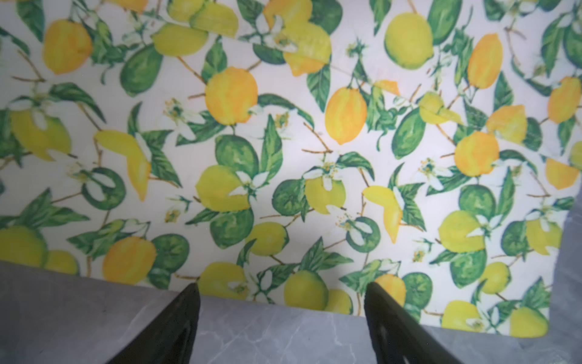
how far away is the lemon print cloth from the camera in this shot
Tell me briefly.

4.1in or so.

